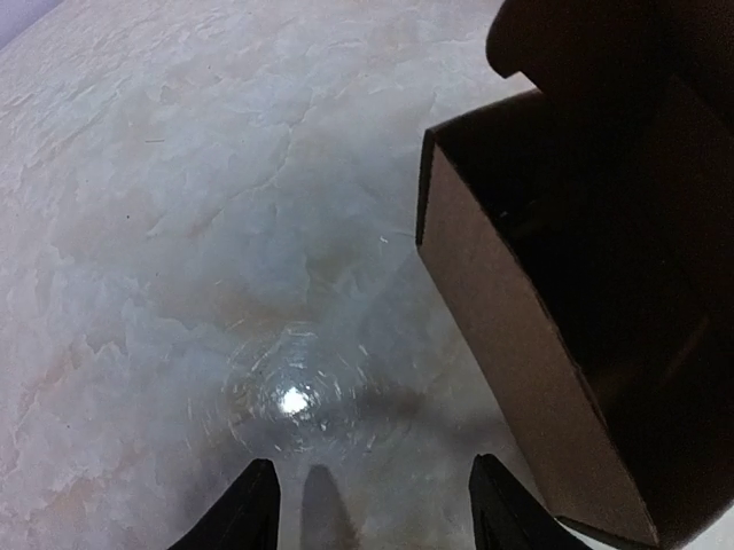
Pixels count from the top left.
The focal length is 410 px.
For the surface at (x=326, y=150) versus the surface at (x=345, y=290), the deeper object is the surface at (x=326, y=150).
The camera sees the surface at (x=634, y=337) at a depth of 12.8 cm.
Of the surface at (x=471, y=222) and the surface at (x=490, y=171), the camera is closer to the surface at (x=471, y=222).
